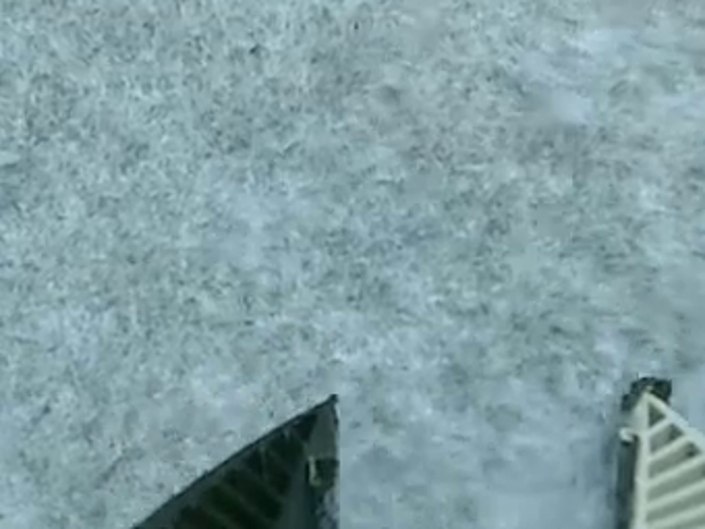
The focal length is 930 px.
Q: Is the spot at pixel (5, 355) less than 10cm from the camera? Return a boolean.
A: false
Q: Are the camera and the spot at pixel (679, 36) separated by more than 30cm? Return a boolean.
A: false
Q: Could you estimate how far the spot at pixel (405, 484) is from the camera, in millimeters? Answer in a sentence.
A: Measured from the camera, the spot at pixel (405, 484) is 132mm away.
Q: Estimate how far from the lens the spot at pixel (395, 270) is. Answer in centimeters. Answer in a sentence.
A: The depth of the spot at pixel (395, 270) is 13.6cm.
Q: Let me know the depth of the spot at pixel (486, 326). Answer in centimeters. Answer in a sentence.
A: Seen from the camera, the spot at pixel (486, 326) lies at a depth of 13.0cm.
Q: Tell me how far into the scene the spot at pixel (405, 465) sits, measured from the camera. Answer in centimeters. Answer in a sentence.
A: In camera coordinates, the spot at pixel (405, 465) has a depth of 13.2cm.
